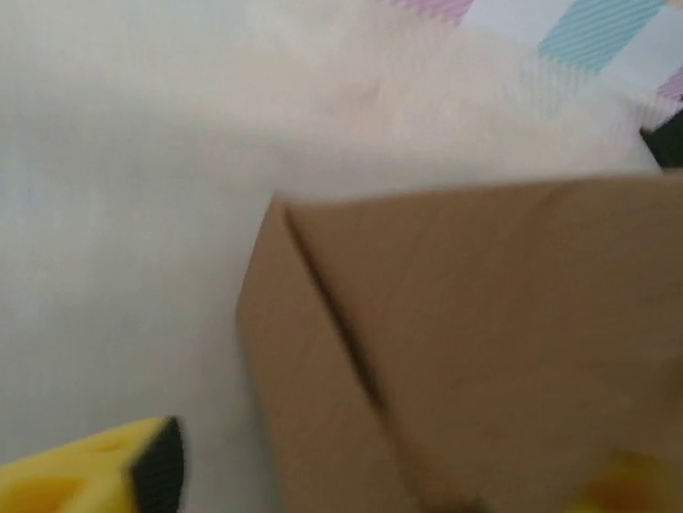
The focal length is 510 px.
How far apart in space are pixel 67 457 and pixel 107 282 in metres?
0.118

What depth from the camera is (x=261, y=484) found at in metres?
0.168

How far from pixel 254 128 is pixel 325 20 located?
132 mm

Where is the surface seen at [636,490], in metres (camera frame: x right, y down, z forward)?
(0.037, 0.029, 0.065)

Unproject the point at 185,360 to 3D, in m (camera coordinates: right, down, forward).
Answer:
(-0.055, 0.037, 0.179)

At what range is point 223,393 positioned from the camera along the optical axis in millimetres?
179

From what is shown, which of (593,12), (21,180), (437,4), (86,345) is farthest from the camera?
(593,12)

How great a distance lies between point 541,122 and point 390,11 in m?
0.145

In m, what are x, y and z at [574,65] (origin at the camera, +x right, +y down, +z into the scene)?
(0.223, -0.183, 0.495)

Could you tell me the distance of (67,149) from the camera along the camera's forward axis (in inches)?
8.01

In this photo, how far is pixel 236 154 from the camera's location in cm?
24.3

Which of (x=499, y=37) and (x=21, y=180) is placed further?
(x=499, y=37)

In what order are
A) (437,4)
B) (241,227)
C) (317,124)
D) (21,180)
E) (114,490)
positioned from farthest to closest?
(437,4)
(317,124)
(241,227)
(21,180)
(114,490)

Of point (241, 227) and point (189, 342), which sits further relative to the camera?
point (241, 227)

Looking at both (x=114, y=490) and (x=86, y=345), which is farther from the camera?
(x=86, y=345)

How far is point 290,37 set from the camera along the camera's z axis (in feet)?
1.035

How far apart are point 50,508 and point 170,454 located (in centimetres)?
2.0

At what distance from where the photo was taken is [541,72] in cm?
45.5

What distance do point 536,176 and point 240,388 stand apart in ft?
0.857

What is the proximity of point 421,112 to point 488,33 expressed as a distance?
0.172 metres

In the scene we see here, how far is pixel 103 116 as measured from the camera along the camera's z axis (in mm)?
220

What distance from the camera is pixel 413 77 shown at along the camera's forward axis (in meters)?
0.354

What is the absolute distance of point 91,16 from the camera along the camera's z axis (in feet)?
0.823
